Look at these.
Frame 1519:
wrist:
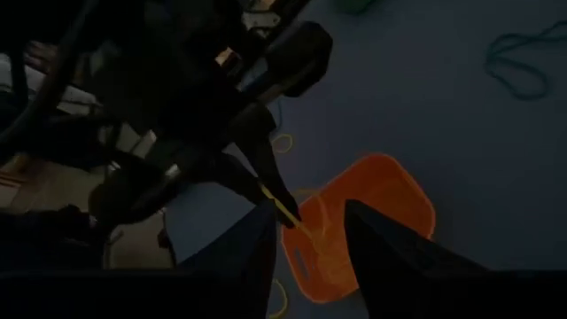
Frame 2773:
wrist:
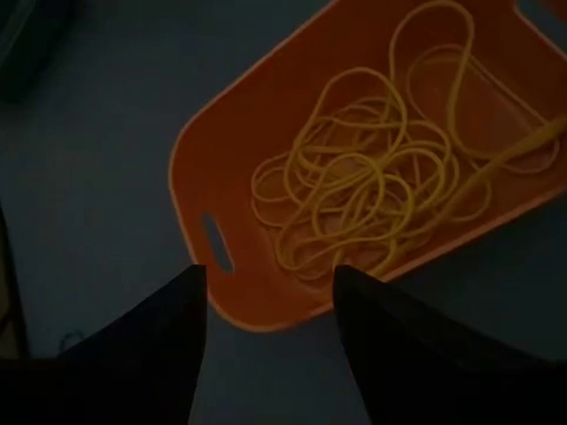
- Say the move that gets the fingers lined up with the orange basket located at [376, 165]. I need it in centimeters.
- Right 4.8 cm and up 1.8 cm.
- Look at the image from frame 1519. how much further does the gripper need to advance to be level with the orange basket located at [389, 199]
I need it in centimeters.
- 19.7 cm.
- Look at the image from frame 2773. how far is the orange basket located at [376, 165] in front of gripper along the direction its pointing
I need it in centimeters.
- 6.4 cm.
